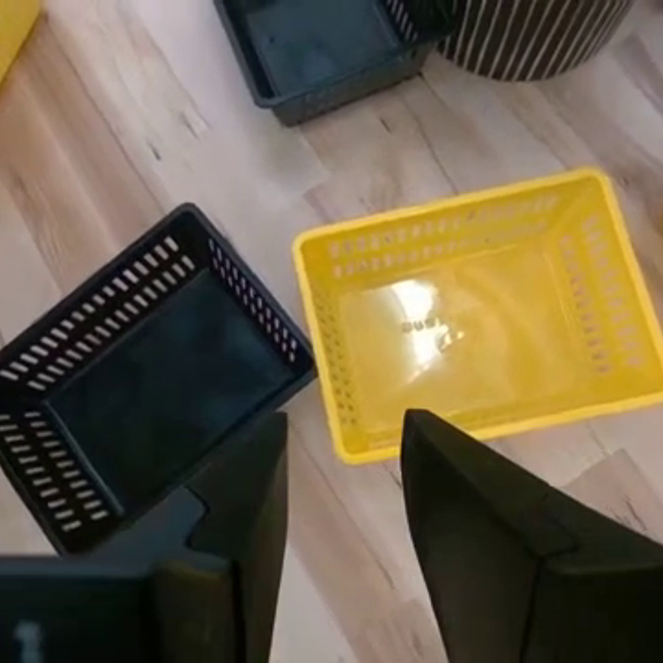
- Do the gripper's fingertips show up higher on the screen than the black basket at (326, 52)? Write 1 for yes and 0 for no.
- 0
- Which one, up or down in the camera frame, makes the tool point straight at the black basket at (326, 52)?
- up
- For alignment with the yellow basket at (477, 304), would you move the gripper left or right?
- right
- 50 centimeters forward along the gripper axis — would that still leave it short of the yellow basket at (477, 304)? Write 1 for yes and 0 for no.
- 0
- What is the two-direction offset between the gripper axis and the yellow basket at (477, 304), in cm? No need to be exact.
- 9 centimeters to the right / 4 centimeters down
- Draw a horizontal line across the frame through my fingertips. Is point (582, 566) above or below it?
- below
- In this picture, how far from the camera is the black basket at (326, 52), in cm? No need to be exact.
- 37 centimeters
